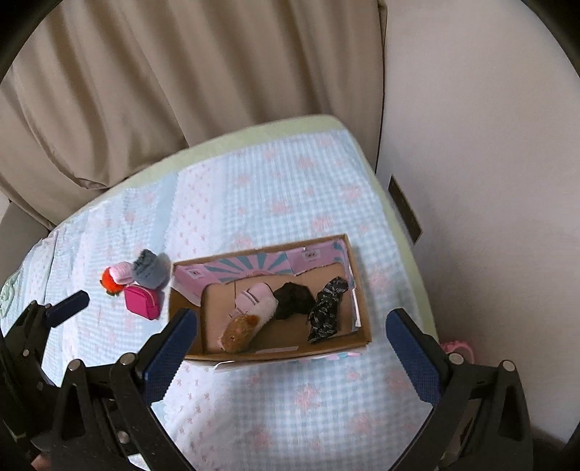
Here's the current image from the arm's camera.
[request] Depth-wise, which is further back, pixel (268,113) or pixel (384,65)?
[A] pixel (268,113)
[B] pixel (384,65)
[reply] A
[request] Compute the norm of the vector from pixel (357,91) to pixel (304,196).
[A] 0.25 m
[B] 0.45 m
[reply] B
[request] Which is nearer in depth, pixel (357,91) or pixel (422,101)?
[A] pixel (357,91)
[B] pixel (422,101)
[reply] B
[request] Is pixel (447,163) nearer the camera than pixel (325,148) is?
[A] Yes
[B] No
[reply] A
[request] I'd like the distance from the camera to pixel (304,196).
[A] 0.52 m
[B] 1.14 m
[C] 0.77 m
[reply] A
